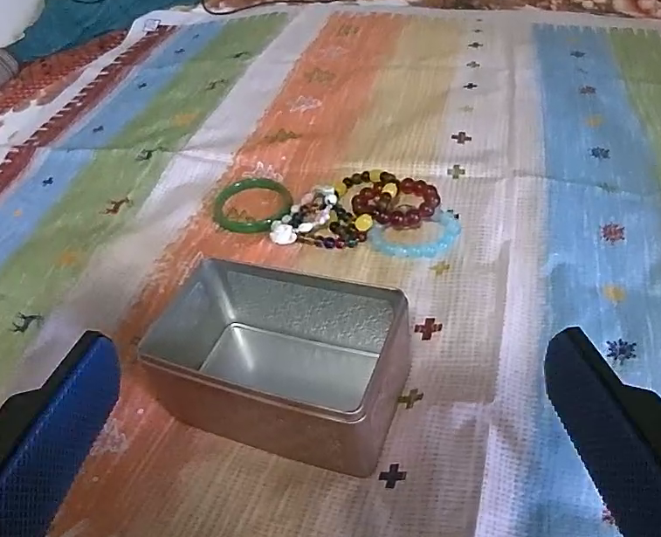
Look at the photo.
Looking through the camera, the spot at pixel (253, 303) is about 0.368 m away.
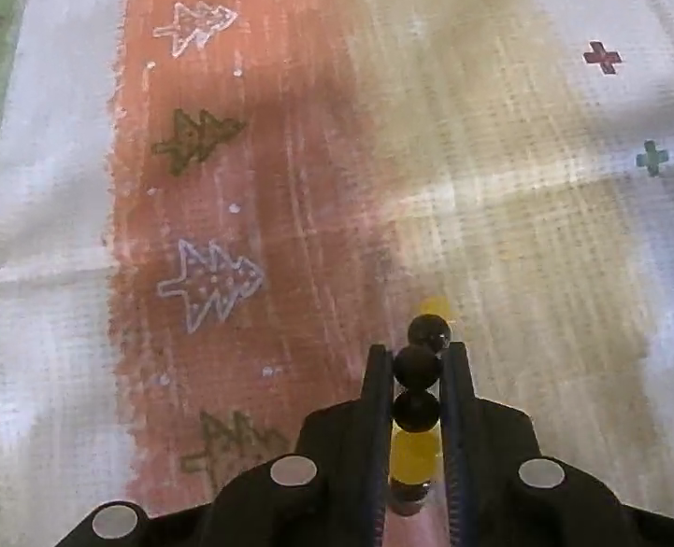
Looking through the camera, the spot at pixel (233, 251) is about 0.224 m away.
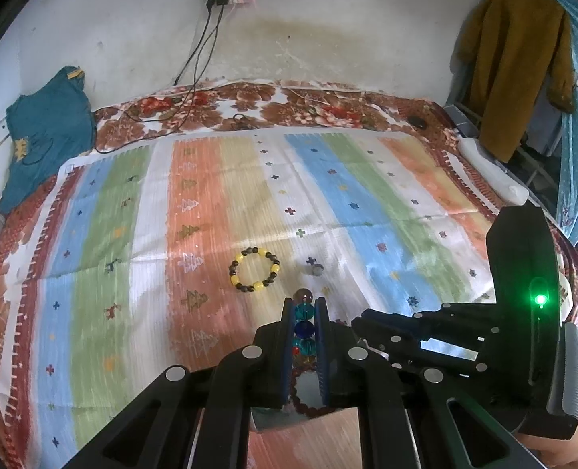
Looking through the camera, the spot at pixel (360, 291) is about 0.363 m away.
